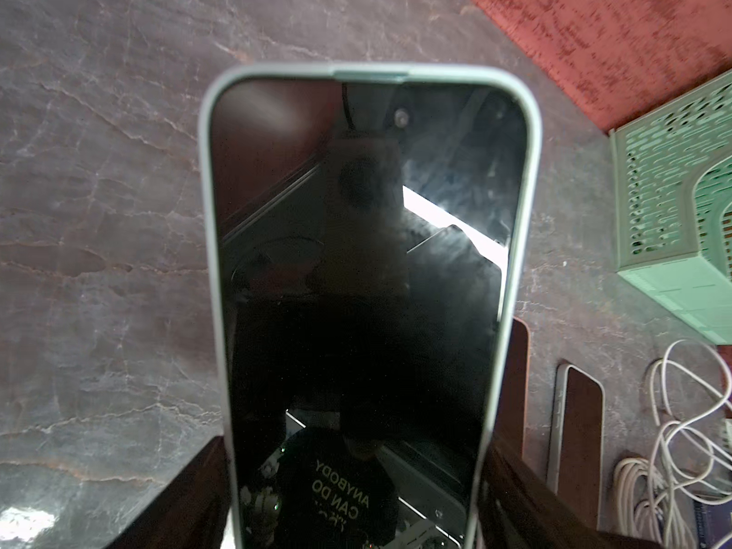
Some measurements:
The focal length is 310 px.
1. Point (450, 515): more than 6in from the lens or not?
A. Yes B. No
B. No
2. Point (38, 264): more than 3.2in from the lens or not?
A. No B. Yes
B. Yes
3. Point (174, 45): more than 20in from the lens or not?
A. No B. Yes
A. No
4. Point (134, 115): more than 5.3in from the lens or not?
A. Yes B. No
A. Yes
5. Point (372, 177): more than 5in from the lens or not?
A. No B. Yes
A. No
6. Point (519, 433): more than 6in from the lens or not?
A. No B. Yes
B. Yes
